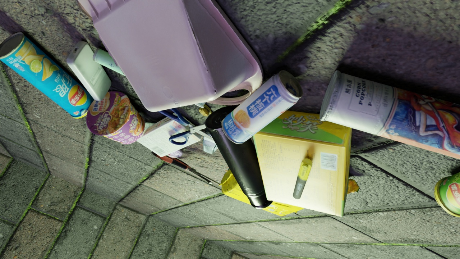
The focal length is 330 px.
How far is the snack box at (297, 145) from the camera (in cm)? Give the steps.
Opposite edges: (304, 112), (305, 208)
Actual size across the view ≈ 18.0 cm
Apparent size = sqrt((305 - 304)^2 + (208 - 112)^2) = 96 px
Distance from the camera = focal length * actual size / apparent size = 330 * 18.0 / 96 = 61.9 cm
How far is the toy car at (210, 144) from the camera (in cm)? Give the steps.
Opposite edges: (207, 137), (207, 153)
Actual size across the view ≈ 3.7 cm
Apparent size = 153 - 137 = 16 px
Distance from the camera = focal length * actual size / apparent size = 330 * 3.7 / 16 = 76.3 cm
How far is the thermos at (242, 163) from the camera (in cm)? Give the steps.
Opposite edges: (217, 109), (262, 208)
Actual size across the view ≈ 22.8 cm
Apparent size = sqrt((262 - 217)^2 + (208 - 109)^2) = 109 px
Distance from the camera = focal length * actual size / apparent size = 330 * 22.8 / 109 = 69.0 cm
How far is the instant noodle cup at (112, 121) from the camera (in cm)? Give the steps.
Opposite edges: (86, 122), (144, 122)
Actual size across the view ≈ 13.7 cm
Apparent size = 144 - 86 = 58 px
Distance from the camera = focal length * actual size / apparent size = 330 * 13.7 / 58 = 77.9 cm
